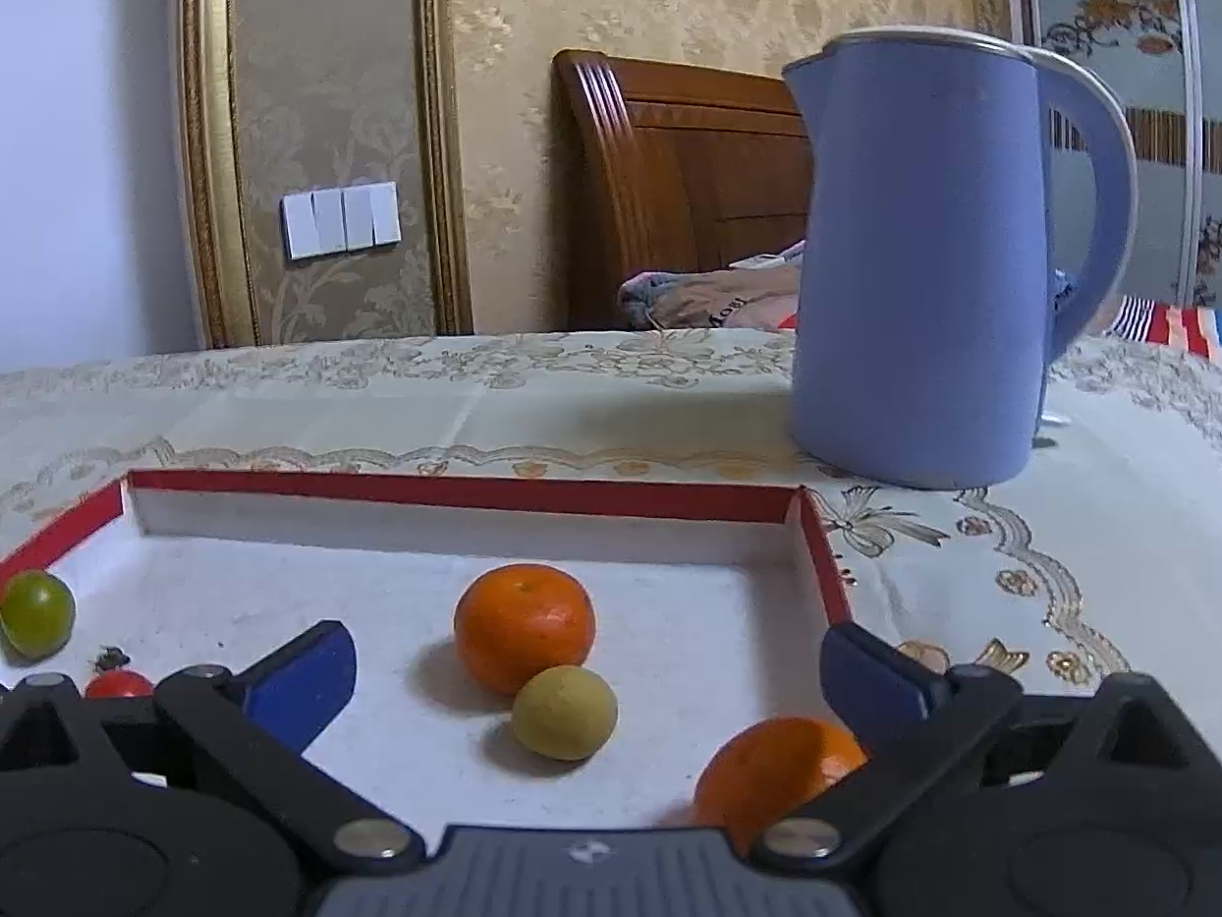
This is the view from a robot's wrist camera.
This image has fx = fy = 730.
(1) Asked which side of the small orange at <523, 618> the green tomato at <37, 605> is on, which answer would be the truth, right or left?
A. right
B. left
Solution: B. left
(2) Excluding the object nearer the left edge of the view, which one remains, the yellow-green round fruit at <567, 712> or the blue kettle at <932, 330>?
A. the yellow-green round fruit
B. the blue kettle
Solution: B. the blue kettle
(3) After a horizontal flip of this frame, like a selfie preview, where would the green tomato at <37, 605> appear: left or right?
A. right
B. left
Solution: A. right
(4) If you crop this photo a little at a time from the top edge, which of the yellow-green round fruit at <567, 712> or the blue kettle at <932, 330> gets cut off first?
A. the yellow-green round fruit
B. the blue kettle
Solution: B. the blue kettle
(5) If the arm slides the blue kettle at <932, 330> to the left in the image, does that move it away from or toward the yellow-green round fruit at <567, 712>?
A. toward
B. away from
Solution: A. toward
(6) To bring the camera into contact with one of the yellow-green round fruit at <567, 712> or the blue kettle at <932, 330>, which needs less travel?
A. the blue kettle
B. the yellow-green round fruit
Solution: B. the yellow-green round fruit
